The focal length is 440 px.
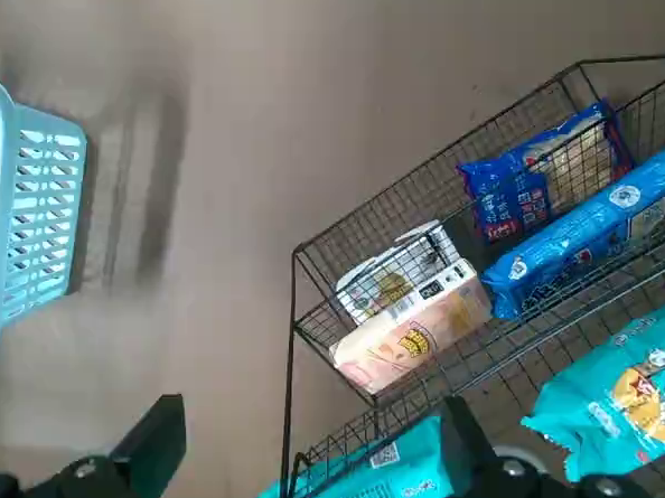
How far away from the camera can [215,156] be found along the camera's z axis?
1.927 ft

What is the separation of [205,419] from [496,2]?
696 millimetres

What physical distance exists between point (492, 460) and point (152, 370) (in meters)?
0.642

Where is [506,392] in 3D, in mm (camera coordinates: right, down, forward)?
(244, 201, 601)

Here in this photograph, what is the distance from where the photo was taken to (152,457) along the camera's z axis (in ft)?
0.380

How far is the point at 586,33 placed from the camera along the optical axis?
0.520 meters

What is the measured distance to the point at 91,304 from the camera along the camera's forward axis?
0.640 metres

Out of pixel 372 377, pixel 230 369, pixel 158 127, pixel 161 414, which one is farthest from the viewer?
pixel 230 369

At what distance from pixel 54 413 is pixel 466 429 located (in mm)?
759

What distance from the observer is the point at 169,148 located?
591 millimetres

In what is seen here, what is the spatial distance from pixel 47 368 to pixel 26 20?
495mm

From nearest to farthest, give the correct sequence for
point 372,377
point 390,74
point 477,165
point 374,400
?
point 372,377 < point 374,400 < point 477,165 < point 390,74

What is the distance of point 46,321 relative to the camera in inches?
25.62

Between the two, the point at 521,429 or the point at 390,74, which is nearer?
the point at 390,74

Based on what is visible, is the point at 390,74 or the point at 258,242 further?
the point at 258,242

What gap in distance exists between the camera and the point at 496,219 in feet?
1.713

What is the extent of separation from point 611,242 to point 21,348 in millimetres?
787

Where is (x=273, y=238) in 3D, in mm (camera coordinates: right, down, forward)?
(-80, -14, 598)

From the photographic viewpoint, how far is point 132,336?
64.2 centimetres

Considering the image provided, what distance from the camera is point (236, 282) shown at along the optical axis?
61.4cm

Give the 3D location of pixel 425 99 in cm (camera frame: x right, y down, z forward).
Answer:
(12.0, -19.2, 55.1)

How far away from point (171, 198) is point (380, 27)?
1.171 feet

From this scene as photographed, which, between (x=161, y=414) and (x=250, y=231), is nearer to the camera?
(x=161, y=414)
